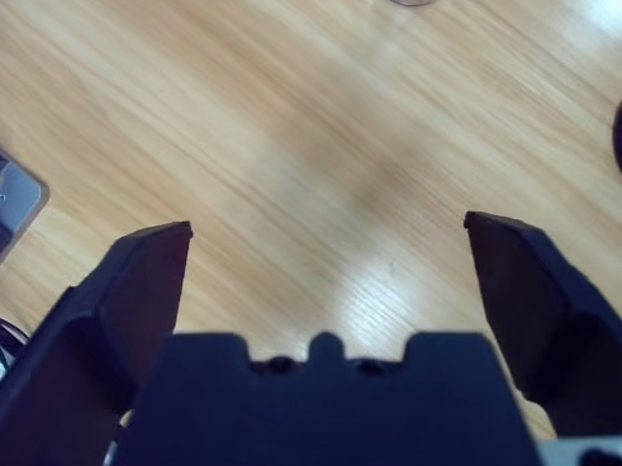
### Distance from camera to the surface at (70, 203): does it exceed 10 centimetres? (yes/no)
Yes

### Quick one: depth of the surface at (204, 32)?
30.4 centimetres

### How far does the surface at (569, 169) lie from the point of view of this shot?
28.4 centimetres

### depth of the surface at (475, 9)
29.2 centimetres

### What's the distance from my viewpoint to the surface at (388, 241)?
28.9 centimetres

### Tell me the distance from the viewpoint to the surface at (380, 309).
28.7 centimetres

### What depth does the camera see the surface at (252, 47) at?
30.1 centimetres

